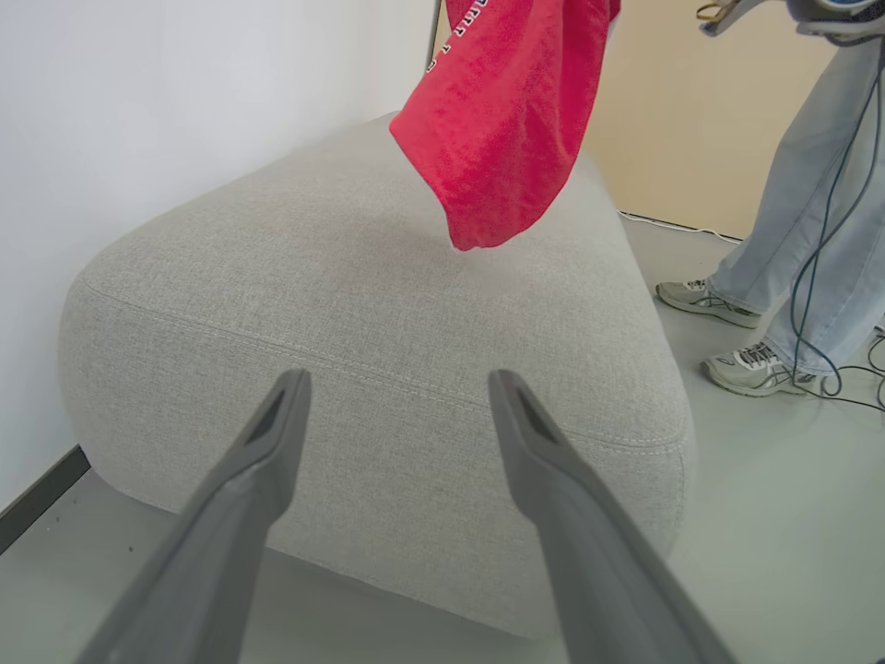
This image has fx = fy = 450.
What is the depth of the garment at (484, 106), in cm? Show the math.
True span ≈ 10.4 cm
Endpoints: (417, 85), (582, 138)
Apparent span = √((582 - 417)² + (138 - 85)²) = 173 px
Distance from the camera = focal length × true span / apparent span = 450 × 10.4 / 173 = 27.1 cm
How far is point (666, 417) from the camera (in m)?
0.315
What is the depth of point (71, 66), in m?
0.396
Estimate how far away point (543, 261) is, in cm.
42.3
